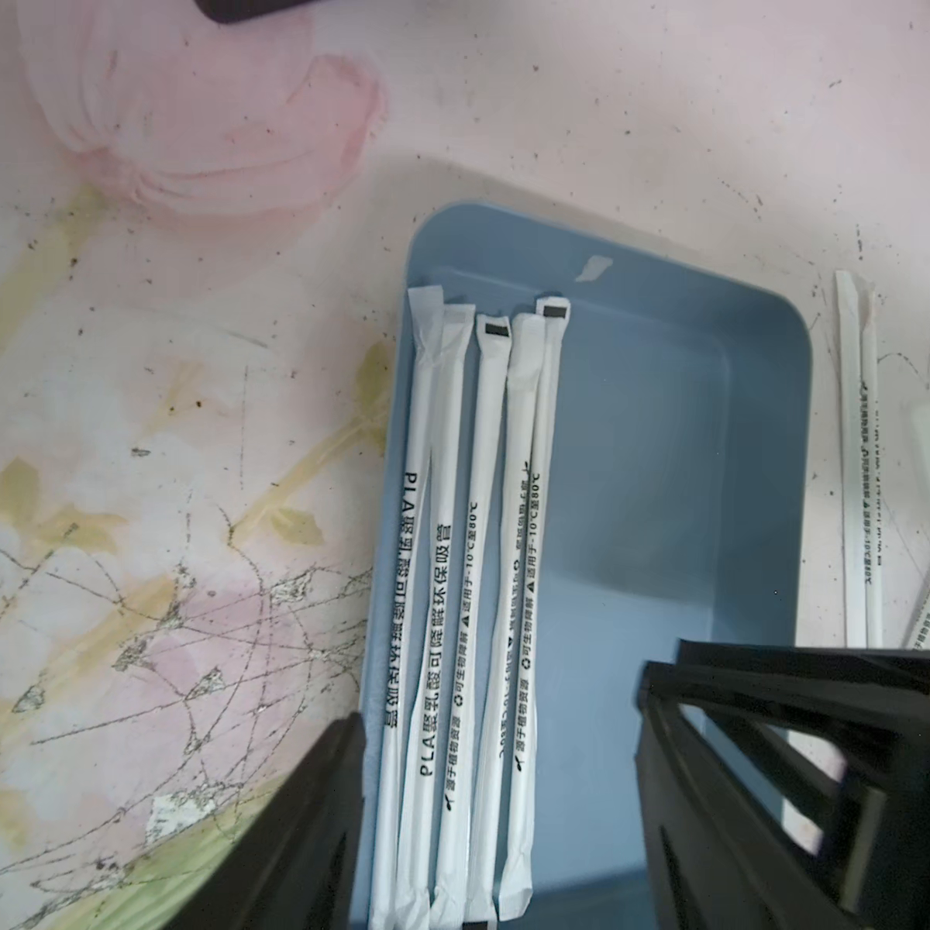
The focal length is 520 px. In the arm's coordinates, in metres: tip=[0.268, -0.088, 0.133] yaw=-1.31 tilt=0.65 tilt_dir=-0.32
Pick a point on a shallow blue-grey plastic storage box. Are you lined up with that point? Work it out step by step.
Shallow blue-grey plastic storage box: at (681, 411)
Spot straight below the gripper: (394, 615)
Gap right in the picture ≈ 0.137 m
Gap up in the picture ≈ 0.079 m
Picture right, in the arm's axes = (cos(yaw), sin(yaw)) = (cos(-1.31), sin(-1.31)) = (0.258, -0.966)
Picture up, in the arm's axes = (-sin(yaw), cos(yaw)) = (0.966, 0.258)
Move = gap right × picture right + gap up × picture up = 0.137 × (0.258, -0.966) + 0.079 × (0.966, 0.258) = (0.112, -0.112) m
New position = tip + move = (0.268, -0.088) + (0.112, -0.112) = (0.380, -0.200) m
Length of the move = √(0.112² + (-0.112)²) = 0.158 m
Lined up (within 0.02 m)? 0.158 ≥ 0.02, so no
